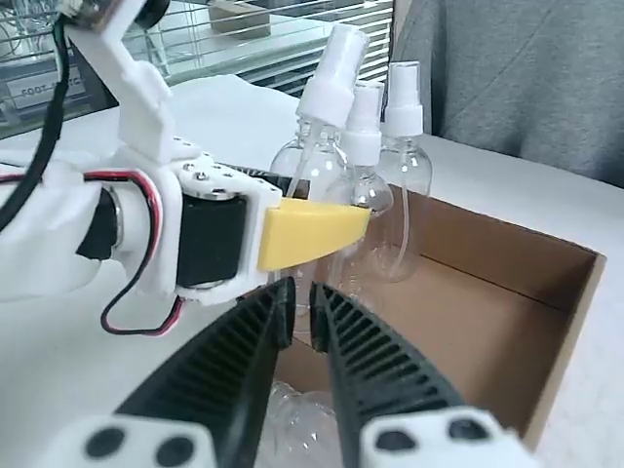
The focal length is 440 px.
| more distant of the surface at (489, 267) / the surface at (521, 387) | surface at (489, 267) |
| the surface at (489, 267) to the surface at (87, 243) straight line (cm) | 29.0 |
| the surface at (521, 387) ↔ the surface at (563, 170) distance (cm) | 33.9 |
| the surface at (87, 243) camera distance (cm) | 14.3 |
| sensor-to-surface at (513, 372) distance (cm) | 28.9 |
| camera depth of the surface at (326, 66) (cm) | 21.4 |
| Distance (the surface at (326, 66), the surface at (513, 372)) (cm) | 22.5 |
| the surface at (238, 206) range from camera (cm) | 15.7 |
